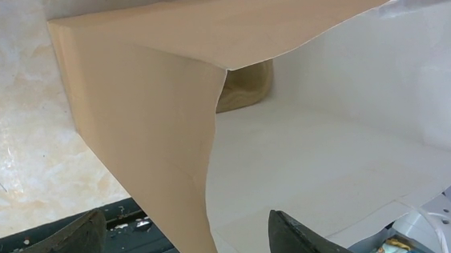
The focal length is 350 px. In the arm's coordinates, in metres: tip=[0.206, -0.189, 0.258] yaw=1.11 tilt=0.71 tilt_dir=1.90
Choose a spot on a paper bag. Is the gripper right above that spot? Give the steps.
Paper bag: pixel (365, 132)
Where the gripper would land: (182, 215)
Offset right in the picture ~ 0.206 m
Offset up in the picture ~ -0.004 m
Picture right, in the arm's axes = (cos(yaw), sin(yaw)) = (cos(1.11), sin(1.11)) = (0.445, 0.896)
Picture up, in the arm's axes = (-sin(yaw), cos(yaw)) = (-0.896, 0.445)
Move = offset right * picture right + offset up * picture up = 0.206 * (0.445, 0.896) + (-0.004) * (-0.896, 0.445) = (0.095, 0.183) m
Goal = tip + move = (0.206, -0.189) + (0.095, 0.183) = (0.301, -0.006) m
Length of the move = sqrt(0.095**2 + 0.183**2) = 0.206 m
Lined up (within 0.02 m)? 0.206 >= 0.02, so no
